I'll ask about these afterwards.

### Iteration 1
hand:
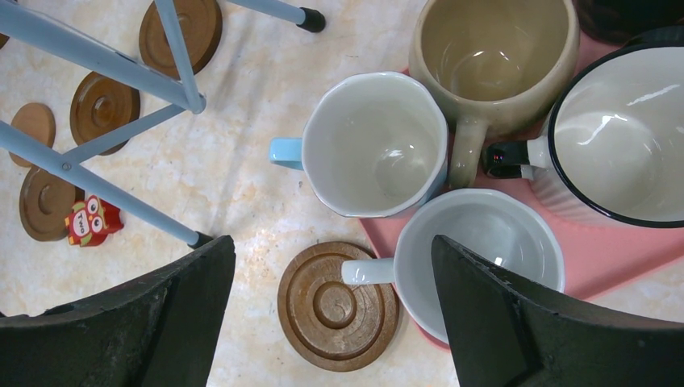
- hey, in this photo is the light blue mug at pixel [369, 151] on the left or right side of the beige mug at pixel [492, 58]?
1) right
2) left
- 2)

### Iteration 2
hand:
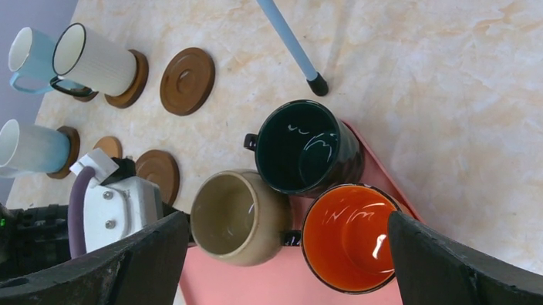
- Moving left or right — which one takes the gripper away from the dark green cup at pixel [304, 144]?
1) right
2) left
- 2)
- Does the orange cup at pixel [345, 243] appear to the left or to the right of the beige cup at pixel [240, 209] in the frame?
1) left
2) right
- 2)
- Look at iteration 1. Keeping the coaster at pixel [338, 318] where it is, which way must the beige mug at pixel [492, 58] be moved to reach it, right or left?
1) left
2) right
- 1)

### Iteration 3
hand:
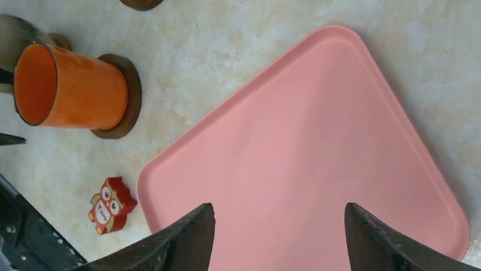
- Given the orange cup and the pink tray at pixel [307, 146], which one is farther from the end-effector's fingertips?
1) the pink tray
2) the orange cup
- 2)
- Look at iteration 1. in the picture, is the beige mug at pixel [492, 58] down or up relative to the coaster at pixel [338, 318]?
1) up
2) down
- 1)
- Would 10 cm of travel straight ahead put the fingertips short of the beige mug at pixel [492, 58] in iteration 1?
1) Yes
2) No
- 1)
